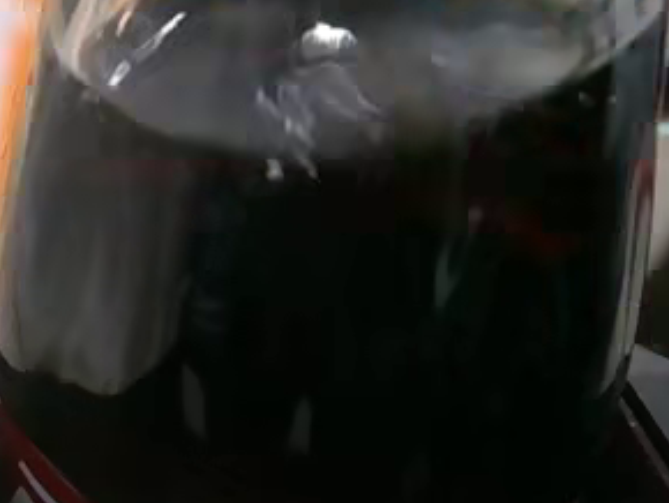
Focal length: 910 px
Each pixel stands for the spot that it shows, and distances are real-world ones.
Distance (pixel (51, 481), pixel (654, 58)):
5 centimetres
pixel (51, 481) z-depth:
7 centimetres
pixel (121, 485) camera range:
6 centimetres
